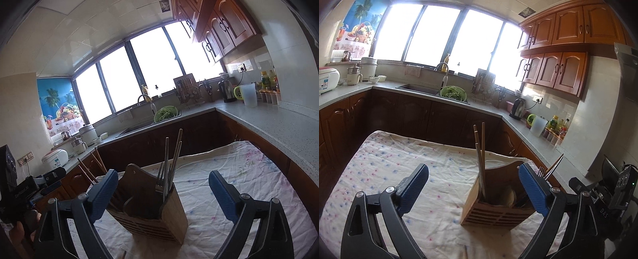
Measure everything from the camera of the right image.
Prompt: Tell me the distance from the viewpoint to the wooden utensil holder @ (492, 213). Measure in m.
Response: Roughly 0.203 m.

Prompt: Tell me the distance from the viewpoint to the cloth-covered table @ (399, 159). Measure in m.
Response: Roughly 0.355 m.

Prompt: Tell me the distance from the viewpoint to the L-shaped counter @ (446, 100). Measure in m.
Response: Roughly 1.113 m.

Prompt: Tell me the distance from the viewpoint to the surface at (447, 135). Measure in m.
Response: Roughly 1.261 m.

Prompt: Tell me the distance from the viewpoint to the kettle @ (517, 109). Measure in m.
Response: Roughly 1.310 m.

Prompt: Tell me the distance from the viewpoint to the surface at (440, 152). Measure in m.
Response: Roughly 0.458 m.

